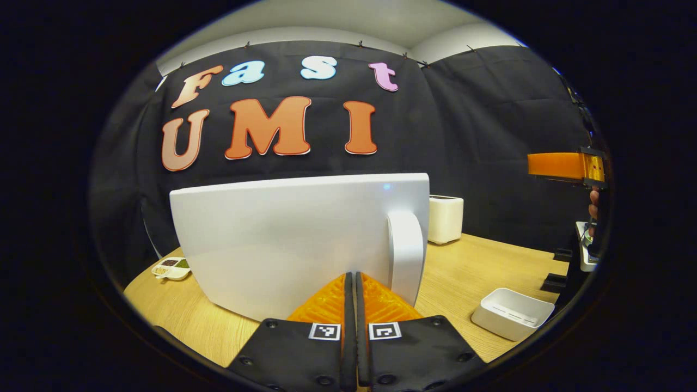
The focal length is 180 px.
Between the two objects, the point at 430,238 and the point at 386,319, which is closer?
the point at 386,319

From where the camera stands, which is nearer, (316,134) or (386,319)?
(386,319)

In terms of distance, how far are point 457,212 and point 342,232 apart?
0.495 metres

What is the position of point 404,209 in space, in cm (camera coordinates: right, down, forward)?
(4.4, 1.0, 13.0)

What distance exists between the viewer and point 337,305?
86mm

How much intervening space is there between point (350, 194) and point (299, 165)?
63.1cm

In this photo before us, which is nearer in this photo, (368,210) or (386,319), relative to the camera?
(386,319)

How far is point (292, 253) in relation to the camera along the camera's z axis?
12.8cm

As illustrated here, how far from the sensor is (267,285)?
0.131 meters

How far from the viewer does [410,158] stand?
716mm

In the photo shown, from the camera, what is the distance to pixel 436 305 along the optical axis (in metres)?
0.221

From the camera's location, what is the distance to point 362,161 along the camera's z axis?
71.9cm

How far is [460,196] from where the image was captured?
684 millimetres

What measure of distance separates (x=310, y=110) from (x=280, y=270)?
0.747 meters

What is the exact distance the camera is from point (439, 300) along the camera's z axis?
0.764ft

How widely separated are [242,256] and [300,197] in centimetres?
8.3

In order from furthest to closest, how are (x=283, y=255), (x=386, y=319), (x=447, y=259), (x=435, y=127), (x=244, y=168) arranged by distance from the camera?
1. (x=435, y=127)
2. (x=244, y=168)
3. (x=447, y=259)
4. (x=283, y=255)
5. (x=386, y=319)

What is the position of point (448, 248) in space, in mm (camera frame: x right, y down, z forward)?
(316, 177, 460)

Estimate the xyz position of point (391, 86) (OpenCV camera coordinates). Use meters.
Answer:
(0.244, -0.704, 0.751)

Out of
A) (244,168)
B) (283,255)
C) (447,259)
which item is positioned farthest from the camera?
(244,168)

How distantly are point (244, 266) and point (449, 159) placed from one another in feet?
2.807

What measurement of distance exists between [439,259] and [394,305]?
0.406 m

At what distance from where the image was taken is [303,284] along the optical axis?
0.437ft
